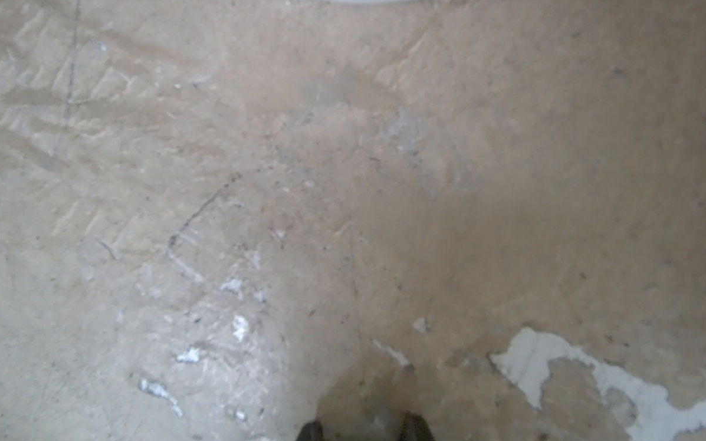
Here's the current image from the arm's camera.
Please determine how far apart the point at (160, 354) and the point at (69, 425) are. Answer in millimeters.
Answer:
31 mm
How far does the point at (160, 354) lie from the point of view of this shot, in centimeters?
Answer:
9.9 cm
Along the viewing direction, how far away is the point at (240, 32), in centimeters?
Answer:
8.9 cm
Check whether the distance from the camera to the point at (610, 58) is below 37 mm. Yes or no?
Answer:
no
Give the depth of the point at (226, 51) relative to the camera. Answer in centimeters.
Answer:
8.9 cm
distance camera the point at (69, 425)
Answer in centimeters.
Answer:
10.3 cm
